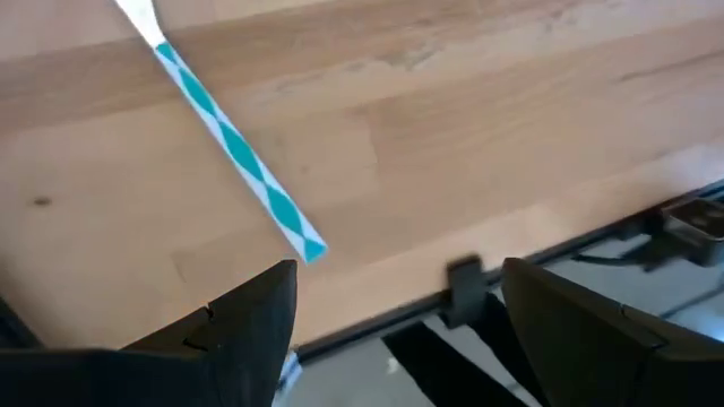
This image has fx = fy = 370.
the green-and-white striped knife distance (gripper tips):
10.0cm
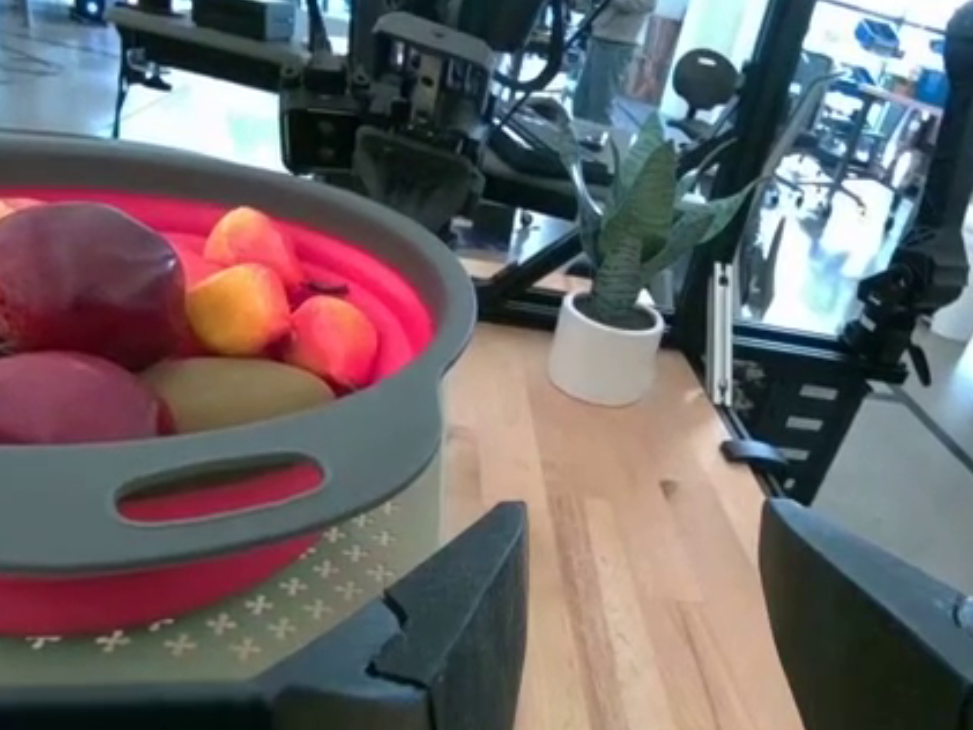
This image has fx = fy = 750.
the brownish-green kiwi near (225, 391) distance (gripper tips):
14.5cm
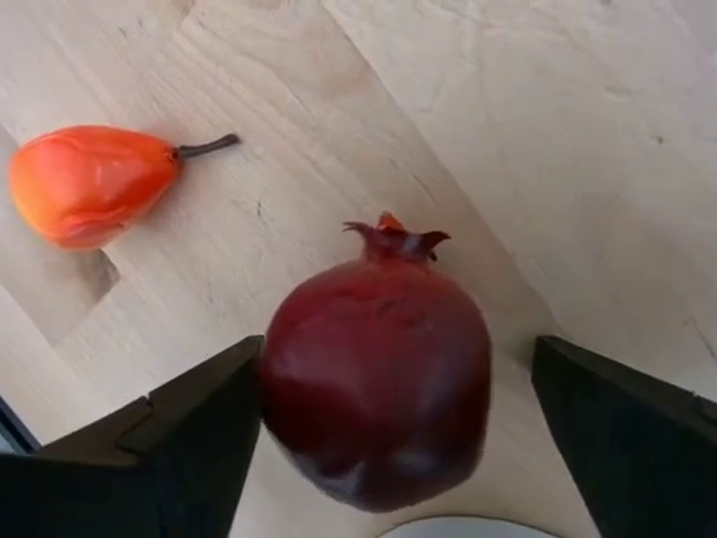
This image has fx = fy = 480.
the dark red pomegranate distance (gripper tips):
3.1cm
